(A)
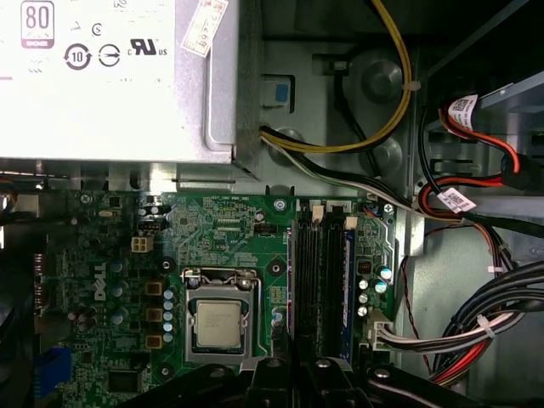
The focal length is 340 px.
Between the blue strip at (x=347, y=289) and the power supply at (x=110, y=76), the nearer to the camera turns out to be the power supply.
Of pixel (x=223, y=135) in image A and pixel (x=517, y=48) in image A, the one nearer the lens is pixel (x=223, y=135) in image A.
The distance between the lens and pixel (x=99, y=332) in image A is 9.2 inches.
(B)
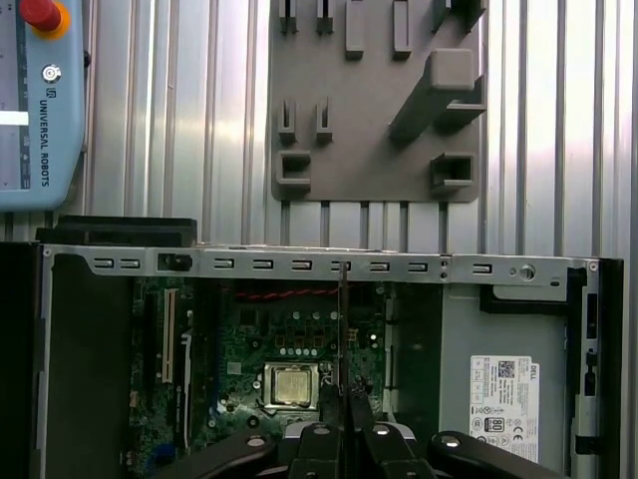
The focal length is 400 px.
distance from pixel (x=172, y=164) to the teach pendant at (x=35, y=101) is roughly 5.1 inches
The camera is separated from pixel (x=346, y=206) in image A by 8.9 inches.
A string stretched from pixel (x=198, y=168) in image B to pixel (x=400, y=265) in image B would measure 9.9 inches.
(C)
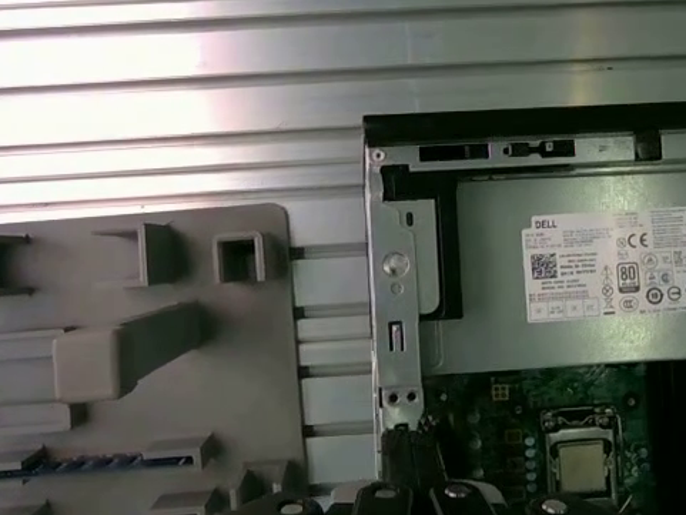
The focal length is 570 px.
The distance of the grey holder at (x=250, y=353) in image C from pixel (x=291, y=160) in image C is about 5.1 inches.
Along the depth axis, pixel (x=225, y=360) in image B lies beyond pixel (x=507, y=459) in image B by 11.0 inches.
